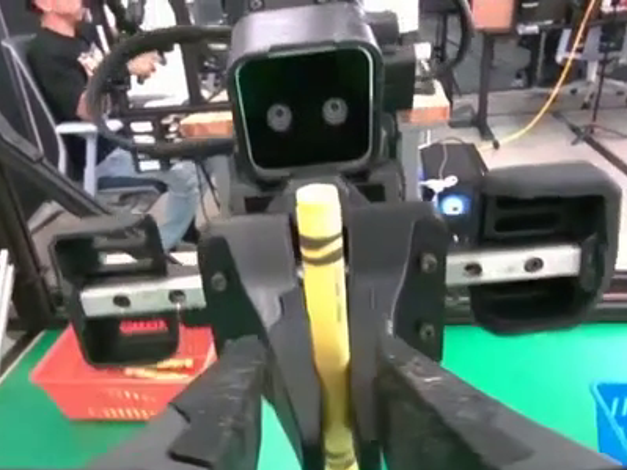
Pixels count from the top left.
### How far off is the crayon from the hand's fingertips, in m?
0.011

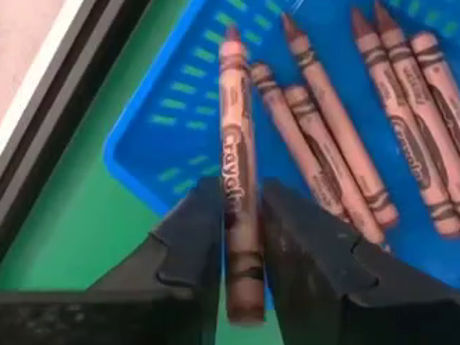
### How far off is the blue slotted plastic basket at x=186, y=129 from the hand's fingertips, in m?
0.075

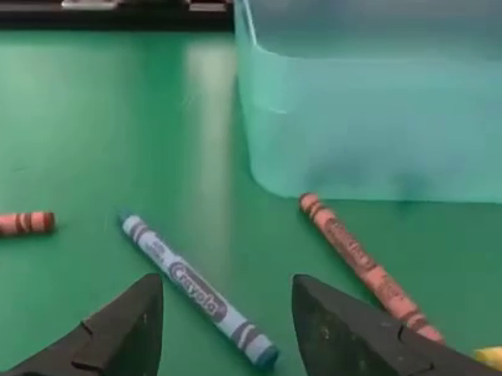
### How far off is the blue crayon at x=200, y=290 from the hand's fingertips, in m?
0.032

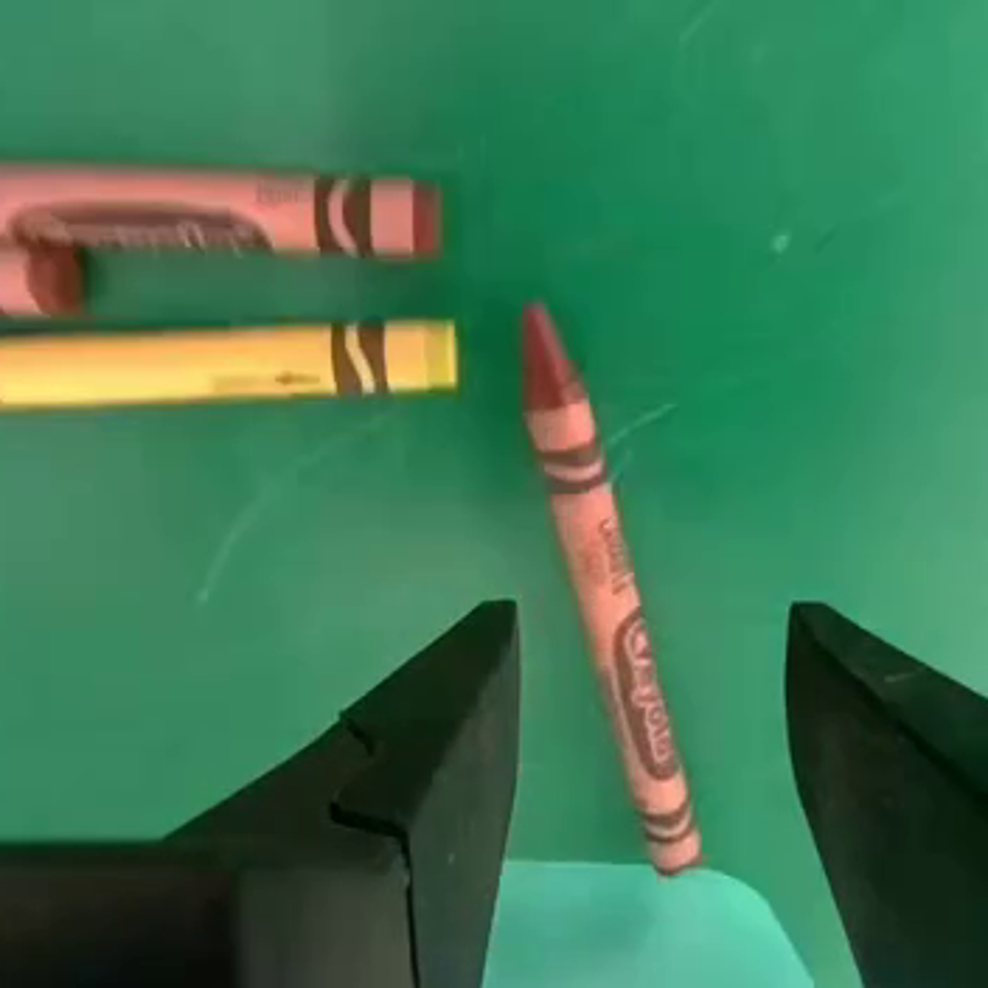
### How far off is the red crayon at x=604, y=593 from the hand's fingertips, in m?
0.020

